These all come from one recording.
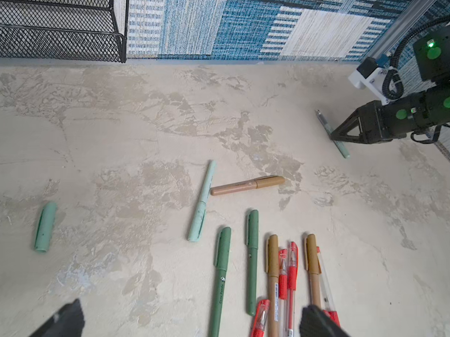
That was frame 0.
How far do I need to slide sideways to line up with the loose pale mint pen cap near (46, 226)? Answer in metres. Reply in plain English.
From here, 0.169 metres to the left.
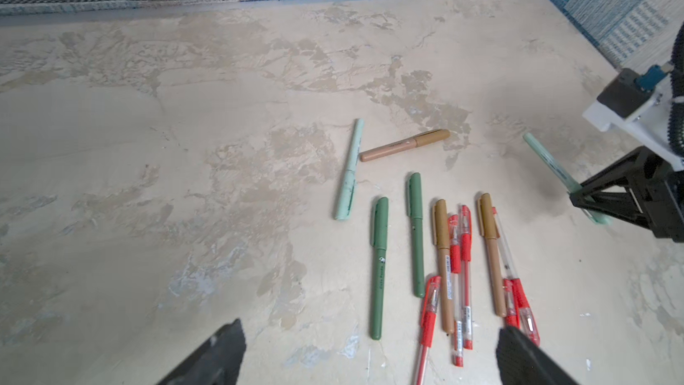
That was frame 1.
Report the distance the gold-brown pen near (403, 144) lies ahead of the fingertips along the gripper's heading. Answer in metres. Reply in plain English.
The gold-brown pen near (403, 144): 0.293 metres.
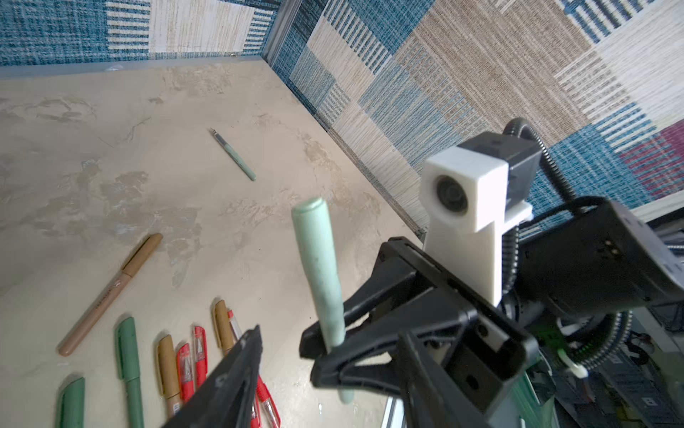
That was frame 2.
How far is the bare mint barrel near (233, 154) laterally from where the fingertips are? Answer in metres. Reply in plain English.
I'd say 0.178 metres to the left.
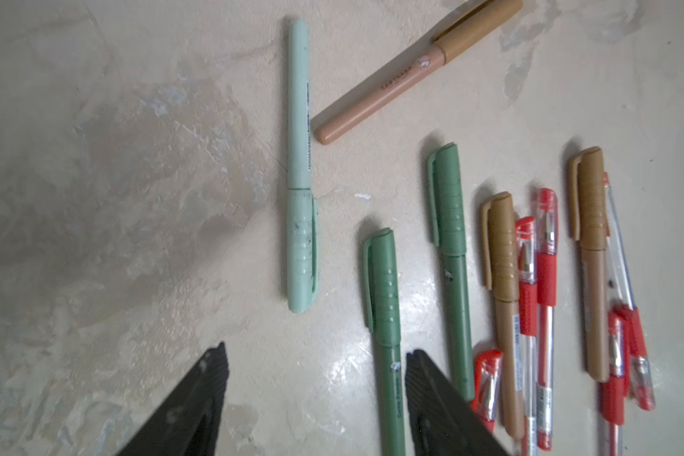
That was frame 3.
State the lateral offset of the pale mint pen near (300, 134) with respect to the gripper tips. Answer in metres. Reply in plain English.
Something like 0.006 metres to the left.
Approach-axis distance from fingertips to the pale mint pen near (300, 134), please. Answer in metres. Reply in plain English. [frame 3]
0.095 metres forward.
